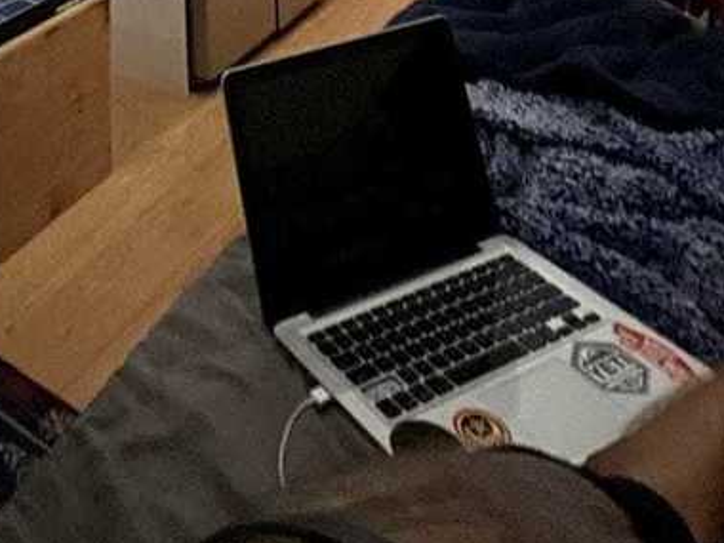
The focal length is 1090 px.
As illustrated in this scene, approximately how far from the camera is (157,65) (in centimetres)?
264

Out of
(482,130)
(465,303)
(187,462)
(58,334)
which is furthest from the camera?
(58,334)

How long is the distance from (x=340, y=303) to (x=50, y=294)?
0.98m

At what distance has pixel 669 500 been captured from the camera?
2.97 feet

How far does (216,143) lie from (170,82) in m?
0.32

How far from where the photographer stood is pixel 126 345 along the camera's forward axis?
180 cm

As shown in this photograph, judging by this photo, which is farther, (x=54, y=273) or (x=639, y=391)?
(x=54, y=273)

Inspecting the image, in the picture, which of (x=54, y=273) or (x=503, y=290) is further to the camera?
(x=54, y=273)

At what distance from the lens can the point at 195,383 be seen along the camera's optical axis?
39.8 inches

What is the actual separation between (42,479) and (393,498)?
434 mm

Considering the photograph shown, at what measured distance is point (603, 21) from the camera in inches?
62.1

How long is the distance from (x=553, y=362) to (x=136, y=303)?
1039 mm

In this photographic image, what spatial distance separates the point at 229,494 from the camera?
0.90 meters

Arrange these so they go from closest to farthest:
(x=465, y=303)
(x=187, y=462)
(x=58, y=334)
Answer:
1. (x=187, y=462)
2. (x=465, y=303)
3. (x=58, y=334)

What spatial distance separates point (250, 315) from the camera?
110cm

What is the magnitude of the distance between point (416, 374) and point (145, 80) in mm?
1841

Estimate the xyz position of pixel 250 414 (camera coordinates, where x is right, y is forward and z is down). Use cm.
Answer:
(-10, 98, 13)

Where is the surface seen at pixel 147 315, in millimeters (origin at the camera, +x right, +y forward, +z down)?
(-373, 1879, 77)

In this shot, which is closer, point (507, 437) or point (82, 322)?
point (507, 437)

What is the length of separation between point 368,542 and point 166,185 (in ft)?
5.93

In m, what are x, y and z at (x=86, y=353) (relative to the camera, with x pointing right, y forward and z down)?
(-0.46, 1.79, 0.14)

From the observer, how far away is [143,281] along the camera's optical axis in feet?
6.47

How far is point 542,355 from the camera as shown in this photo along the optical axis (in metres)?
1.05
